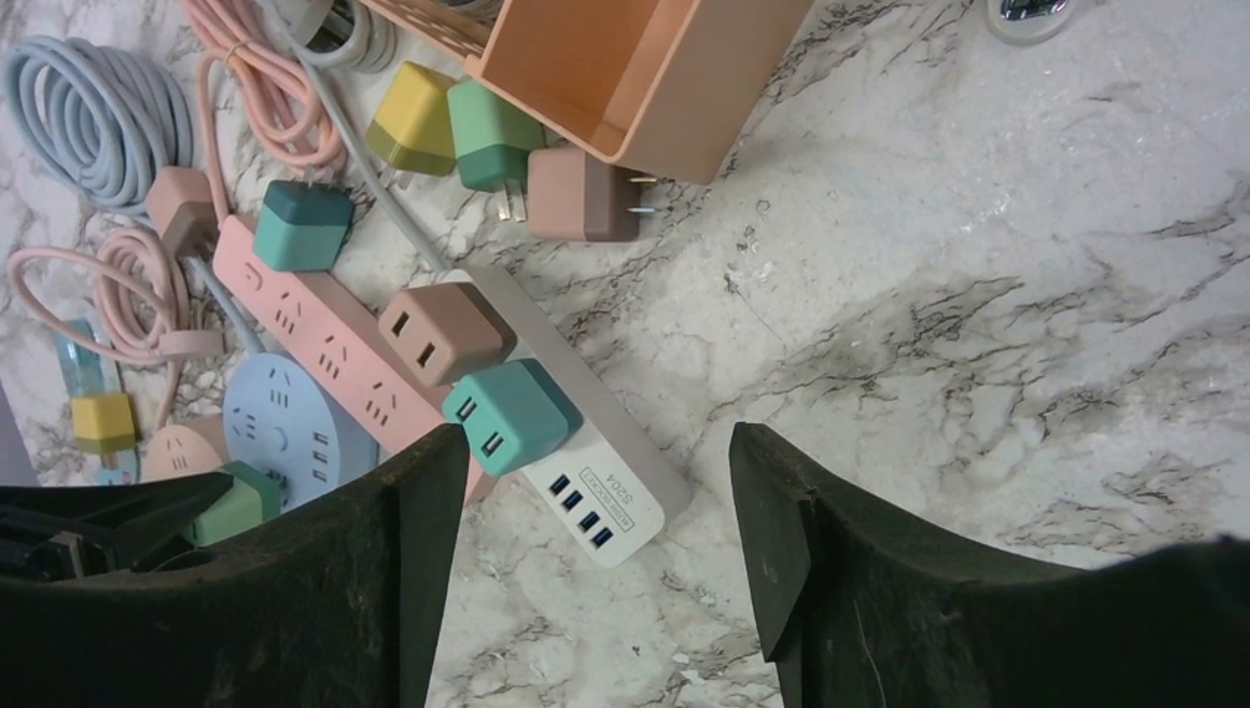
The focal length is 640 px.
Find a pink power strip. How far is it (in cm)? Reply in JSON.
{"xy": [301, 303], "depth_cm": 36.2}
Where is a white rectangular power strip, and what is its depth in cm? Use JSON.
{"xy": [609, 468], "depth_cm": 28.7}
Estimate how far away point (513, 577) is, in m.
0.362
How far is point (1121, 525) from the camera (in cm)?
23.1
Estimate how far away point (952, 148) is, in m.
0.236
